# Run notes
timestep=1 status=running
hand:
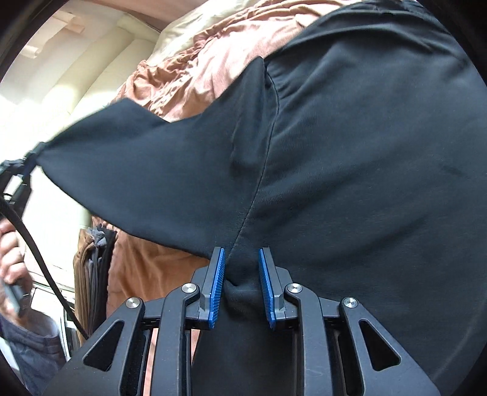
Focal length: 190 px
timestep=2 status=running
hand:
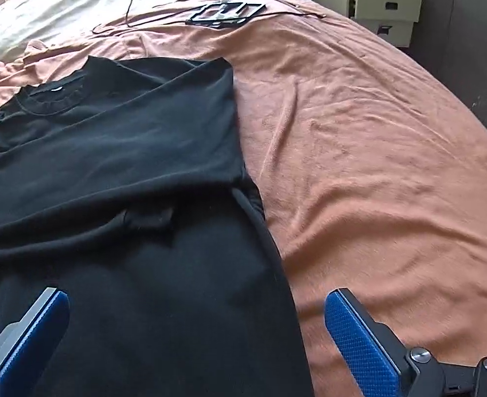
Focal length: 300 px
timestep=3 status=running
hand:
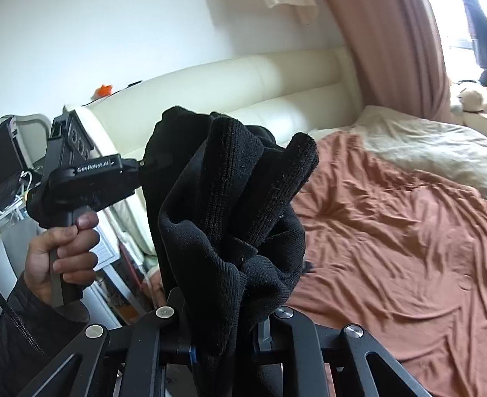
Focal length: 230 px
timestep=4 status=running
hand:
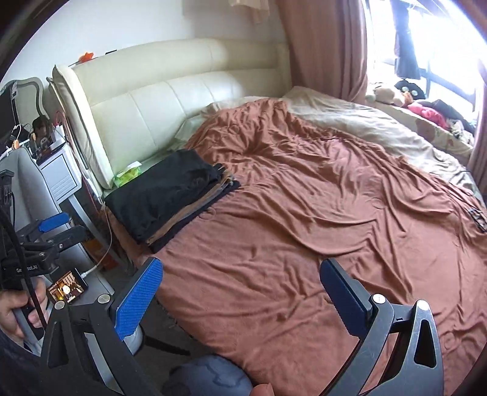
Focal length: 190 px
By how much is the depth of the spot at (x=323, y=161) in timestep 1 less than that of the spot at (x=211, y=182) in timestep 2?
18.4 cm
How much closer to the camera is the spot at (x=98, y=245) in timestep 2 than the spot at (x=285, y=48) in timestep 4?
97.6 cm
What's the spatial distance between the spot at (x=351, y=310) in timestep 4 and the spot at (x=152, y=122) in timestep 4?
115.4 cm
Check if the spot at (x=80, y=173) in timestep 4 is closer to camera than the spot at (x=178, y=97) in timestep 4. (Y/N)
Y
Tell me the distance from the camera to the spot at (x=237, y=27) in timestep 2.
53.9 cm
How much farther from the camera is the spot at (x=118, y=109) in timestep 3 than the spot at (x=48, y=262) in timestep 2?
66.3 cm
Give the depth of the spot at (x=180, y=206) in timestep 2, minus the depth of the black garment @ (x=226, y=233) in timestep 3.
23.0 cm
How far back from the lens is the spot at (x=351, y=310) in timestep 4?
7.3 cm
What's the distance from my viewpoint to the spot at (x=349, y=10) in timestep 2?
110.6 cm
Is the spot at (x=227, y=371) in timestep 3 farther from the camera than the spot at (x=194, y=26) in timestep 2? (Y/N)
N
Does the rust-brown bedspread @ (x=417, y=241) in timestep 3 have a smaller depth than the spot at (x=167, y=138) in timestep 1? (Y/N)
N
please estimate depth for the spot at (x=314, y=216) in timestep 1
12.6 cm
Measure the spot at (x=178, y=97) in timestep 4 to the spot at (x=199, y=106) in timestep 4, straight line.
15.9 cm
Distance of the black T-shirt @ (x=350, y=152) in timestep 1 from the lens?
11.8 cm
